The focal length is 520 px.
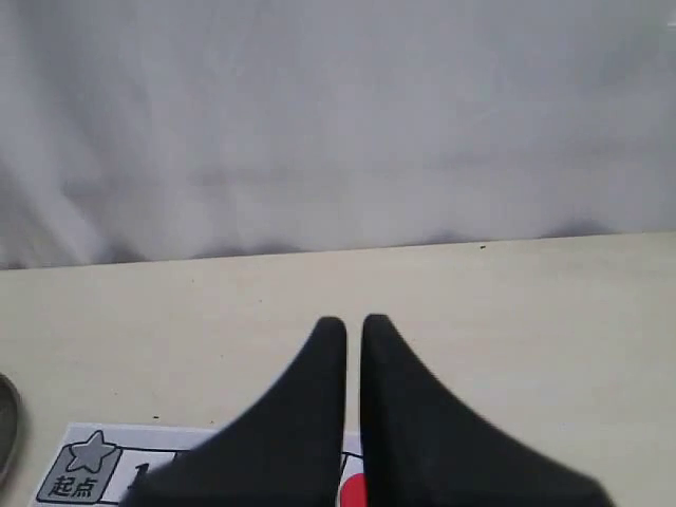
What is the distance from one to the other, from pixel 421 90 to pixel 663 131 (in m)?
0.28

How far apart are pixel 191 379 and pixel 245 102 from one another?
297 mm

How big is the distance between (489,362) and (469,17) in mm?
342

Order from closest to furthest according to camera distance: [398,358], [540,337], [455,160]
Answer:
1. [398,358]
2. [540,337]
3. [455,160]

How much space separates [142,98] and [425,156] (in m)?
0.32

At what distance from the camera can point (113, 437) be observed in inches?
18.08

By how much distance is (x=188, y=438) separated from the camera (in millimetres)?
453

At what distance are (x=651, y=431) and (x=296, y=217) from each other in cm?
42.4

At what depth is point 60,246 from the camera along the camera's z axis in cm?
68.3

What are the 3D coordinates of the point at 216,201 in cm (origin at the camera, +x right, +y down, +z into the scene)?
(-14.9, -3.9, 64.4)

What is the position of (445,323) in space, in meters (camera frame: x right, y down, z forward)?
(0.115, 0.096, 0.549)

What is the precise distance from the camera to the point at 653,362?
48.9 cm

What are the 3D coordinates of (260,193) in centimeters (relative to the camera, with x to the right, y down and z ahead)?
(-9.3, -4.8, 63.9)

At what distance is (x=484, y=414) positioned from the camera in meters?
0.45

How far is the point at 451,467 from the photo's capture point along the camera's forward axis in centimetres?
5.9

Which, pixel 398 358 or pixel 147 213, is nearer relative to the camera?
pixel 398 358

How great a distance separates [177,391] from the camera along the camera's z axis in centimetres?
49.8

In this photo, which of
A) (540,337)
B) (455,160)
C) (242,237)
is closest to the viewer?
(540,337)

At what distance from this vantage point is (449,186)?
2.081 ft

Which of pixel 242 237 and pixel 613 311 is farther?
pixel 242 237

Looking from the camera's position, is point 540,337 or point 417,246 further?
point 417,246

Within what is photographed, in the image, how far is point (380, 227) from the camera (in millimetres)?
665

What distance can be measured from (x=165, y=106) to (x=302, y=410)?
560mm
